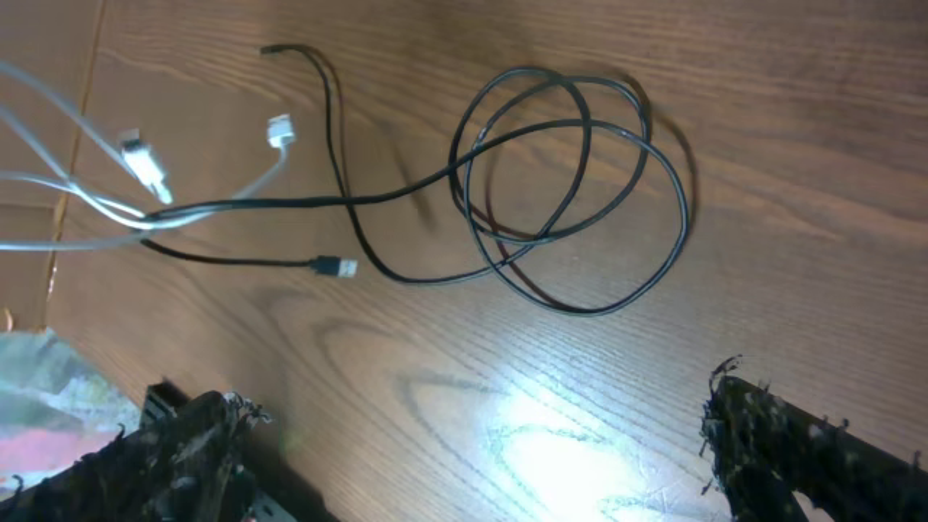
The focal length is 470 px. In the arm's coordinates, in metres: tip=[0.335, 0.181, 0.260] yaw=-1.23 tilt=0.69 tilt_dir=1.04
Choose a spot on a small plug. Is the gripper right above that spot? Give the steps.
Small plug: pixel (337, 267)
Where the gripper would land: (640, 336)
Error right in the image ≈ -0.283 m
Error up in the image ≈ 0.056 m
Image right, in the arm's axes = (cos(yaw), sin(yaw)) = (cos(-1.23), sin(-1.23)) = (0.334, -0.942)
Image up, in the arm's axes = (-sin(yaw), cos(yaw)) = (0.942, 0.334)
Move = error right · image right + error up · image up = -0.283 · (0.334, -0.942) + 0.056 · (0.942, 0.334) = (-0.042, 0.285) m
Target = tip + move = (0.335, 0.181) + (-0.042, 0.285) = (0.293, 0.466) m
Length of the move = √((-0.042)² + 0.285²) = 0.288 m
Lined up (within 0.02 m)? 0.288 ≥ 0.02, so no
